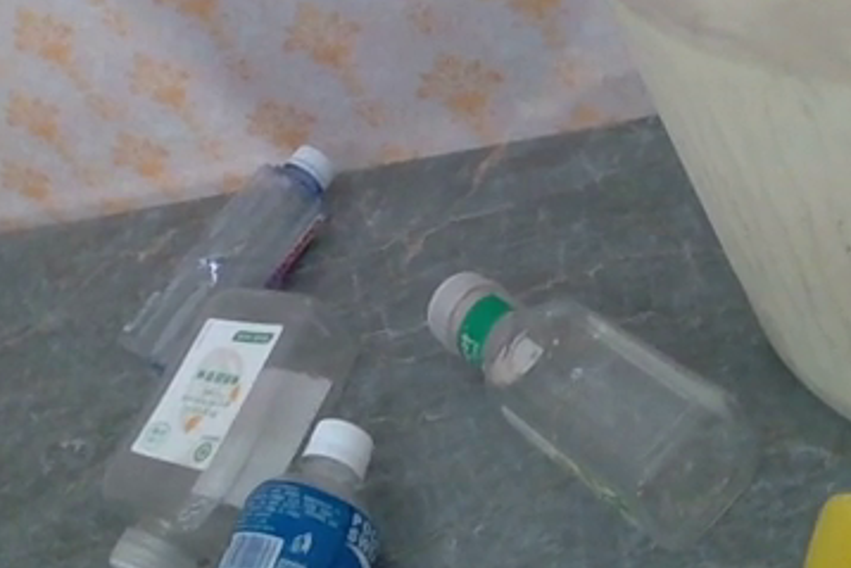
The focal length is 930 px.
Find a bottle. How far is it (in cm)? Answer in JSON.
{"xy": [643, 428], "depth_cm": 35.7}
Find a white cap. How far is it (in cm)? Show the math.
Location: (336, 440)
Edge pixels: (313, 433), (370, 457)
Span in pixels = √((370 − 313)² + (457 − 433)²) = 62 px
Physical span ≈ 2.9 cm
Depth = focal length × physical span / span in pixels = 930 × 2.9 / 62 = 43.5 cm
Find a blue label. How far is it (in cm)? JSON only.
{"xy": [303, 543], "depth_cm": 38.9}
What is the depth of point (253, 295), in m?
0.529
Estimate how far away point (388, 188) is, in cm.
62.5
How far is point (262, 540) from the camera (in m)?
0.392
